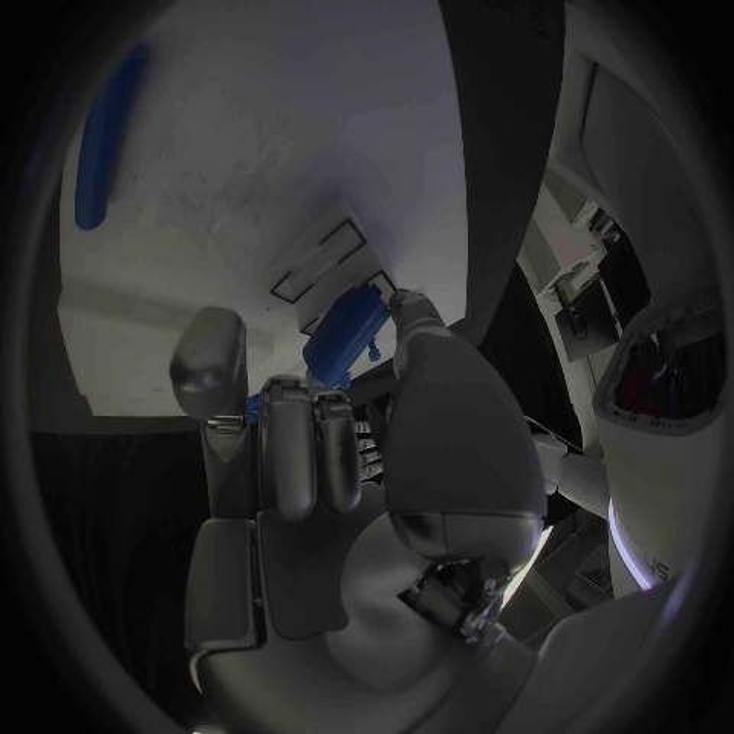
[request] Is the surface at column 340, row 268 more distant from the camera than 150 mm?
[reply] no
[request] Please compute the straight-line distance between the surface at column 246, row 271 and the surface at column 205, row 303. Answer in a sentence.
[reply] The distance of the surface at column 246, row 271 from the surface at column 205, row 303 is about 34 mm.
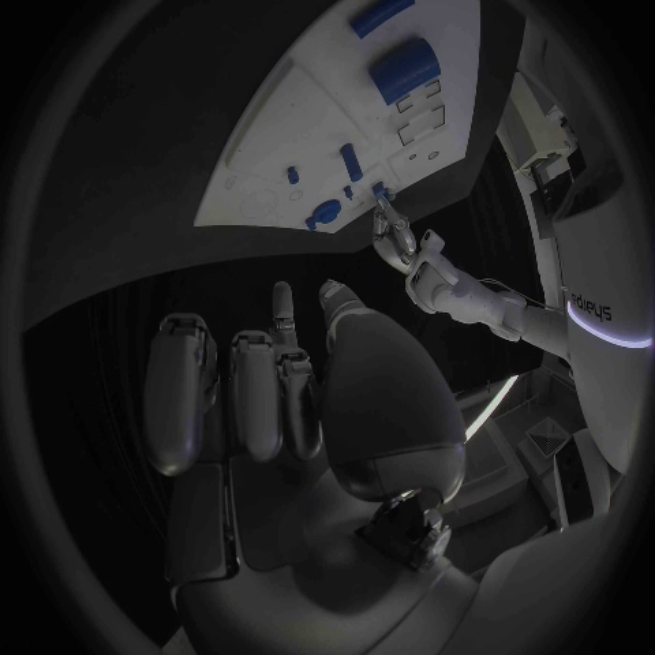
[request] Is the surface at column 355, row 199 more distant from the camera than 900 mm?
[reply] no
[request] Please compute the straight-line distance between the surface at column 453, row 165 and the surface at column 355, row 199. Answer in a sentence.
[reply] The distance of the surface at column 453, row 165 from the surface at column 355, row 199 is about 259 mm.
